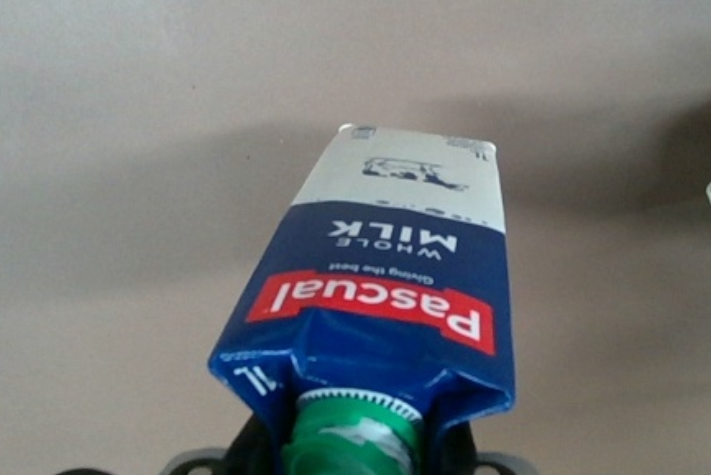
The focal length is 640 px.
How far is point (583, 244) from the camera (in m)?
0.459
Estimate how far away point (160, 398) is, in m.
0.504
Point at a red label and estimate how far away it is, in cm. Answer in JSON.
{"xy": [460, 318], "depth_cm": 14.3}
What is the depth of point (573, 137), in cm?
43.3
